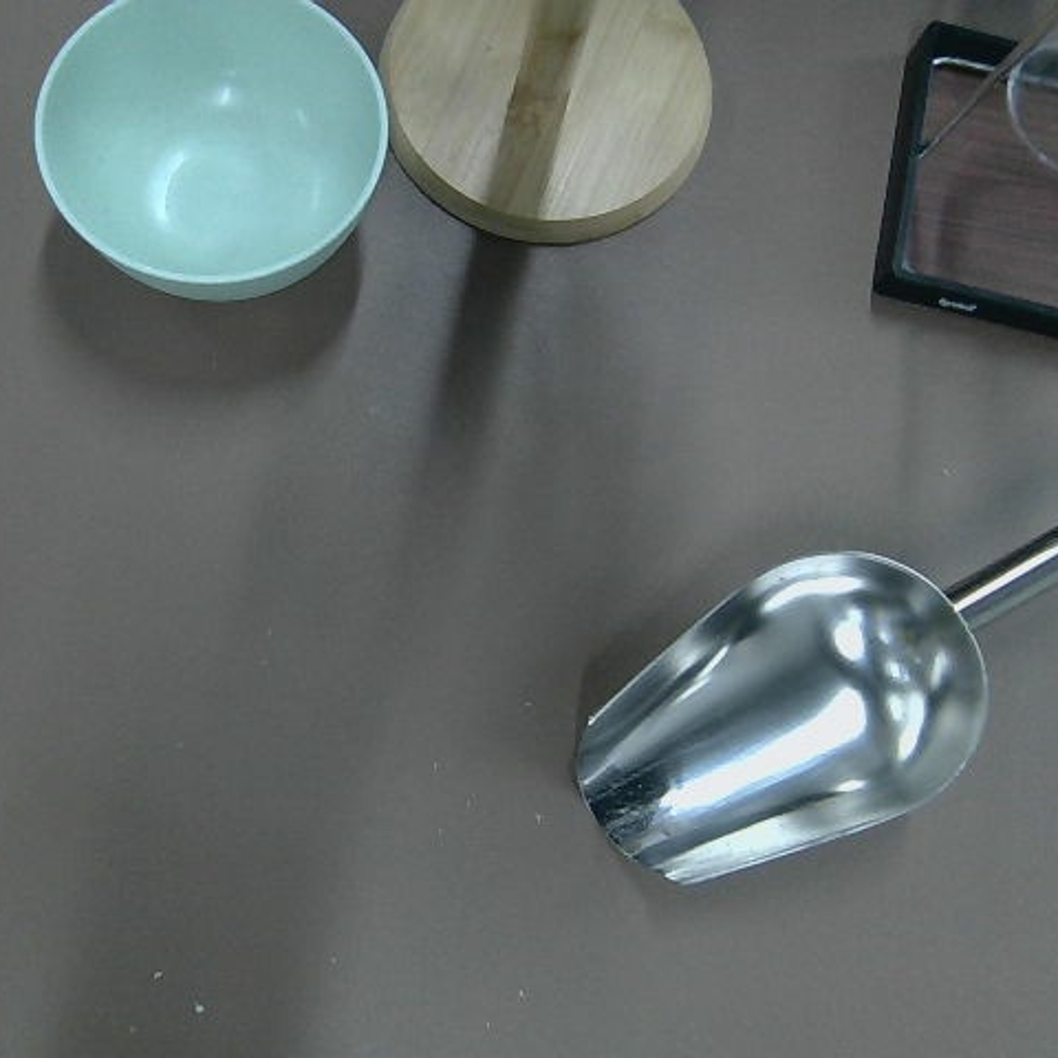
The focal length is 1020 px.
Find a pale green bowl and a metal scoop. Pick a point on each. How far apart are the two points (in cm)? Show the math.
Pale green bowl: pixel (210, 135), depth: about 43.8 cm
Metal scoop: pixel (792, 717), depth: about 38.0 cm
Offset in the image plane: about 33.0 cm
Depth offset = 43.8 - 38.0 = 5.8 cm
Distance = sqrt(offset in the image plane^2 + depth offset^2) = sqrt(33.0^2 + 5.8^2) = 33.5 cm
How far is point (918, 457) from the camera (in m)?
0.43
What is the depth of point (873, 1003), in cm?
38.0
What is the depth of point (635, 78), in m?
0.45
